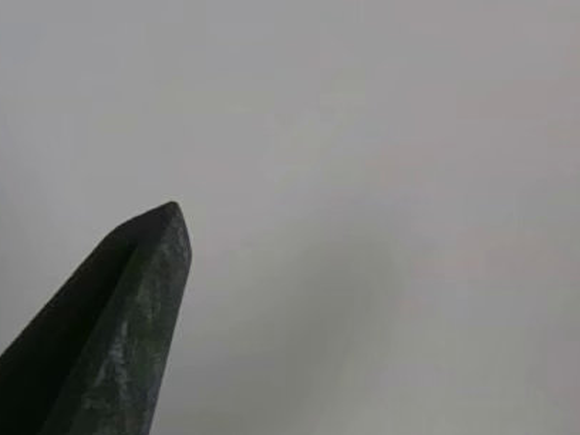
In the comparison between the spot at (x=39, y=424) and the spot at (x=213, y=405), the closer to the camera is the spot at (x=39, y=424).
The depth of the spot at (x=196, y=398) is 25.2 cm.
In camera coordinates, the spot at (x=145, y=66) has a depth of 27.0 cm.
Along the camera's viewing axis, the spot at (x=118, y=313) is 10.2 cm out.
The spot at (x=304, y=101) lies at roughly 26.2 cm from the camera.
